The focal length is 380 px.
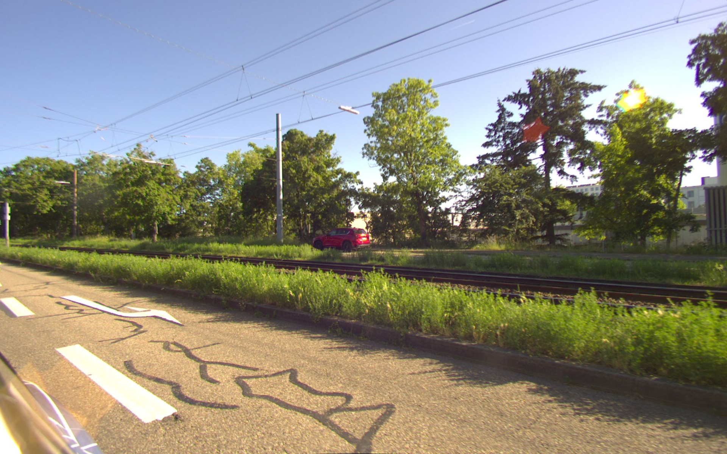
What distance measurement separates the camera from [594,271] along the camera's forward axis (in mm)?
10514

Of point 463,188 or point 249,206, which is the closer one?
point 463,188

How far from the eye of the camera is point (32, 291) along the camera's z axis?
9.41m

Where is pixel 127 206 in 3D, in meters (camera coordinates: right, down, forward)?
(-26.24, -2.20, 43.04)

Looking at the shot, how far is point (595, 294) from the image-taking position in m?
7.58

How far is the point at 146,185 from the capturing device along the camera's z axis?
44.7 meters

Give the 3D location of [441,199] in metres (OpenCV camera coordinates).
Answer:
(6.45, -1.99, 29.01)

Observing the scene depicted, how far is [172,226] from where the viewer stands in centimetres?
5486

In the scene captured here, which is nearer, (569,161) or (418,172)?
(418,172)

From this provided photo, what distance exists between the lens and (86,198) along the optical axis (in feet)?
235

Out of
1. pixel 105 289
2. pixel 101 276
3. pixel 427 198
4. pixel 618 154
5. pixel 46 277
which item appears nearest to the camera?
pixel 105 289

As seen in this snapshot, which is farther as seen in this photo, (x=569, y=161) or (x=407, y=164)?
(x=569, y=161)

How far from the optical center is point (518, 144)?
35.3 meters

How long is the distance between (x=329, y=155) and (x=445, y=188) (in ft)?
51.6

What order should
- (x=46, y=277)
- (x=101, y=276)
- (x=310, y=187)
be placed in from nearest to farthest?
(x=101, y=276), (x=46, y=277), (x=310, y=187)

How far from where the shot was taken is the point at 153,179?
42006mm

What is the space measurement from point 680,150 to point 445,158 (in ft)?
47.3

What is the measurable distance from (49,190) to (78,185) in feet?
18.1

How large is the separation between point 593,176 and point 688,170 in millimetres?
17446

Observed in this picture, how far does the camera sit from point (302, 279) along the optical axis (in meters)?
11.3

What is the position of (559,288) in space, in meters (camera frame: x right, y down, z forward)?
(4.60, 1.39, 8.63)

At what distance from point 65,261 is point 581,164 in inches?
1490

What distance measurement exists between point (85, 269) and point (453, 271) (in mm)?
12552
